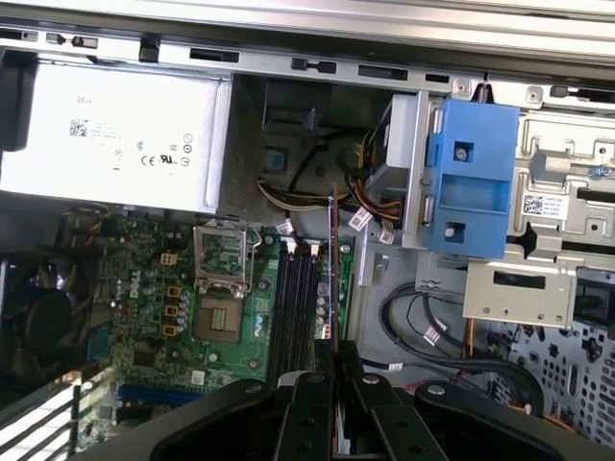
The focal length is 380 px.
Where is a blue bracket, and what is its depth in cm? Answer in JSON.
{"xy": [471, 154], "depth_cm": 20.2}
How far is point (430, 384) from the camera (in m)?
0.110
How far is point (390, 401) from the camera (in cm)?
10.1
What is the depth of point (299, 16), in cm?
19.9
